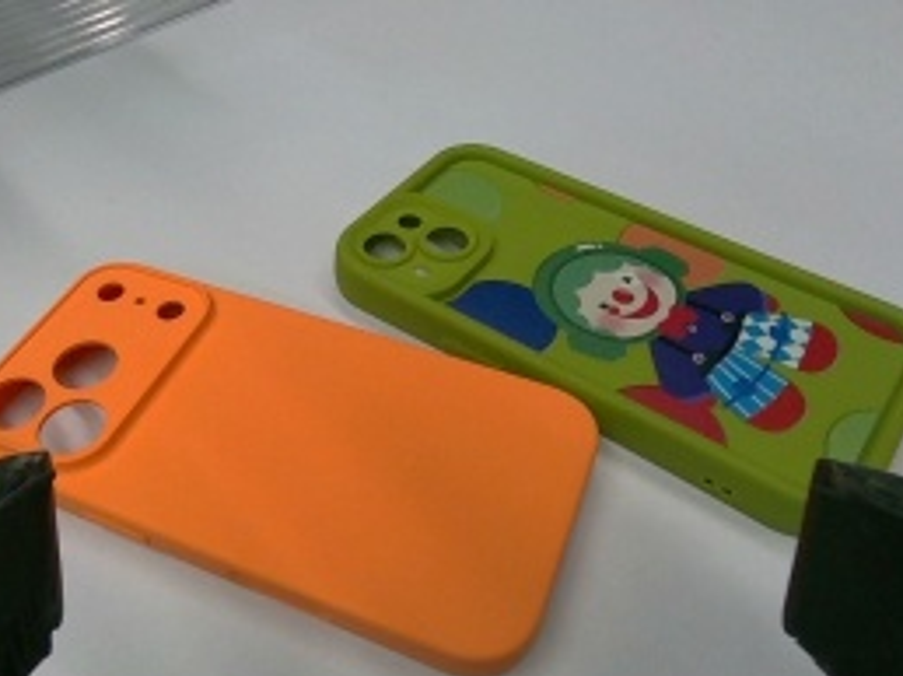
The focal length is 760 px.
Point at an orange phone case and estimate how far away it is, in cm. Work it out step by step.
Location: (323, 460)
Edge pixels: (2, 363), (560, 549)
Size in pixels = sqrt((560 - 2)^2 + (549 - 363)^2) = 588 px
Actual size: about 14.9 cm
Distance = focal length * actual size / size in pixels = 760 * 14.9 / 588 = 19.3 cm
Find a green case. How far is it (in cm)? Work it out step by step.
Location: (747, 369)
Edge pixels: (391, 194), (895, 447)
Size in pixels = sqrt((895 - 391)^2 + (447 - 194)^2) = 564 px
Actual size: about 14.9 cm
Distance = focal length * actual size / size in pixels = 760 * 14.9 / 564 = 20.1 cm
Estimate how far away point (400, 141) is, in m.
0.278
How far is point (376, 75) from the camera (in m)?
0.307
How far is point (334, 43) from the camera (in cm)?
32.5
